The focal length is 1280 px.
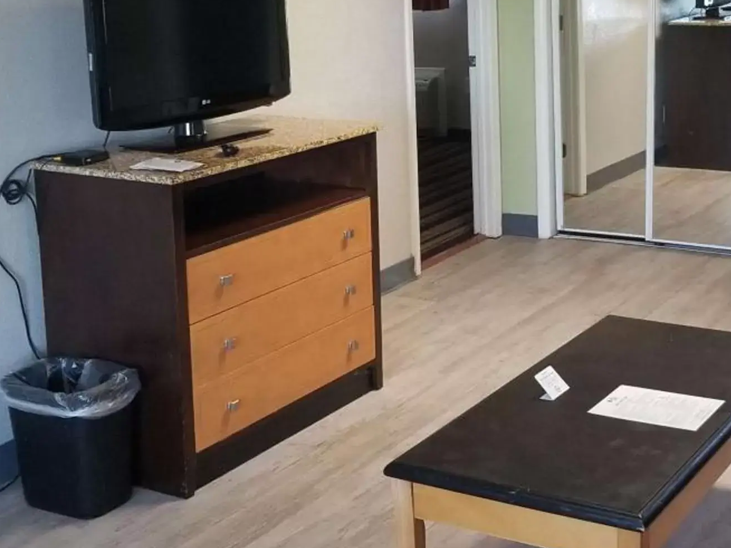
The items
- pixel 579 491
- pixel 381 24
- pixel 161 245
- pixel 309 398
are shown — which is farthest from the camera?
pixel 381 24

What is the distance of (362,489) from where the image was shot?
143 inches

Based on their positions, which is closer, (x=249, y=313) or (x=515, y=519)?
(x=515, y=519)

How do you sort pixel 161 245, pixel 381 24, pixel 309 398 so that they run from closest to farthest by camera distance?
pixel 161 245
pixel 309 398
pixel 381 24

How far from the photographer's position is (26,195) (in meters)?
3.70

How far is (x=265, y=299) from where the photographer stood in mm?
3773

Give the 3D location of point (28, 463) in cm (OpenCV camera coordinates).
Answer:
(-90, 50, 357)

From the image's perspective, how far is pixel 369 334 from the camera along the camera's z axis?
4.24 metres

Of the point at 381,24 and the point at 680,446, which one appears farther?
the point at 381,24

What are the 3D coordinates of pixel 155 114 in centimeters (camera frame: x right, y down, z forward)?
(-60, -46, 371)

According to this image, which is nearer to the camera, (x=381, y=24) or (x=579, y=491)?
(x=579, y=491)

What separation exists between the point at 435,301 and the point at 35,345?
1929 millimetres

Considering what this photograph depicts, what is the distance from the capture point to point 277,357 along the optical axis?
3.85 metres

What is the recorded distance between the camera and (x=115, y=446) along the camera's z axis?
3.53 meters

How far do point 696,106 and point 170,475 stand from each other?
3.57m

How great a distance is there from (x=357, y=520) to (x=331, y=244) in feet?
3.06

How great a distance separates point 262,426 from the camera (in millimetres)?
3891

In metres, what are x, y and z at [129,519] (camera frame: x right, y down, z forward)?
(-0.62, 0.65, 3.52)

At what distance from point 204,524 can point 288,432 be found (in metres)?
0.59

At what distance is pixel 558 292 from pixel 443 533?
215 cm

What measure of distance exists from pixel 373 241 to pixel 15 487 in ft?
4.28

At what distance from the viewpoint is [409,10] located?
17.5 ft

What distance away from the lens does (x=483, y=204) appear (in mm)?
6285
